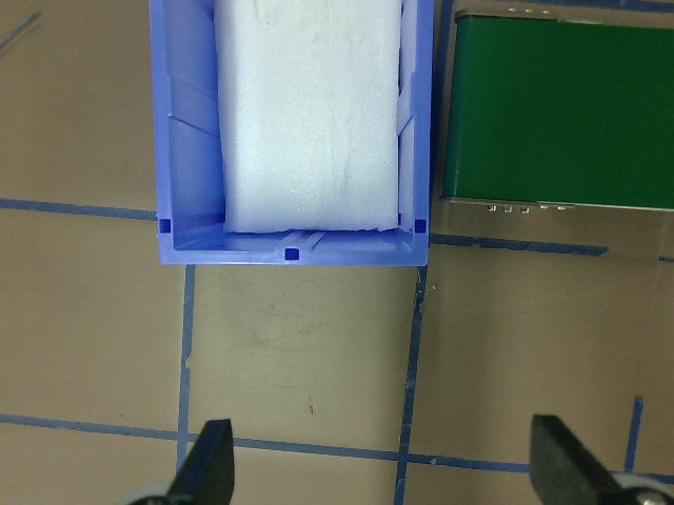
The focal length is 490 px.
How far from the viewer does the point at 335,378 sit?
51.3 cm

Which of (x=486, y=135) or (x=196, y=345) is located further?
(x=196, y=345)

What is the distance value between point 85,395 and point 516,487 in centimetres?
47.4

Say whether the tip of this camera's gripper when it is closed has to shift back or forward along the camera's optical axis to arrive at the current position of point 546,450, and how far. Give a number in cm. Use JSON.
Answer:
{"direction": "back", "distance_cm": 2.7}

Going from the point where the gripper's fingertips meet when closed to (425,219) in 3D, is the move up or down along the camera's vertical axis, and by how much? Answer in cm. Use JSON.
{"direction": "up", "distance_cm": 8.2}

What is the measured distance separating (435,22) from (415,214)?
225mm

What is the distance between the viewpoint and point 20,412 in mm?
528

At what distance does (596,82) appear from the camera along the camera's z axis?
0.404 m

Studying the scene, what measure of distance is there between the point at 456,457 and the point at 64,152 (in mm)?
516

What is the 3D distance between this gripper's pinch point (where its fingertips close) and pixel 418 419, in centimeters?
38.2

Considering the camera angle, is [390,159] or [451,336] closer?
[390,159]

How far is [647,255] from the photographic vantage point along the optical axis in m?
0.488

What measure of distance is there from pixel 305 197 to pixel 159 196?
0.463ft

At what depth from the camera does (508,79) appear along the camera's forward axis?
0.405 m

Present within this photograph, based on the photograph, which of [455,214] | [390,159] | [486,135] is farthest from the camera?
[455,214]

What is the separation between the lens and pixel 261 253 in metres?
0.361

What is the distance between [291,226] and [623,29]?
0.328m

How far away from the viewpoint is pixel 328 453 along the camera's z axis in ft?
1.719

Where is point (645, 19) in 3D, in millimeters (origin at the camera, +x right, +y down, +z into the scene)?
(289, -221, 460)

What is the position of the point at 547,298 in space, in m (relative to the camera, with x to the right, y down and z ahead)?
(0.209, 0.048, 0.496)

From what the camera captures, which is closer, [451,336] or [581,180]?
[581,180]

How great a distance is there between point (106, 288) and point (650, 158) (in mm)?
527

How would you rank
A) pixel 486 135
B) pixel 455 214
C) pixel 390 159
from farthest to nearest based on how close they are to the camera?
pixel 455 214 > pixel 390 159 > pixel 486 135

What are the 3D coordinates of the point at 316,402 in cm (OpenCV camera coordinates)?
(-2.7, 16.0, 51.7)

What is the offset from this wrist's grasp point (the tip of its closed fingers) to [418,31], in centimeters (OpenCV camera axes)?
(4.4, -21.8, 19.2)

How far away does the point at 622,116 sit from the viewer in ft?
1.331

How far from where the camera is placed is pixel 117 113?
48.5 cm
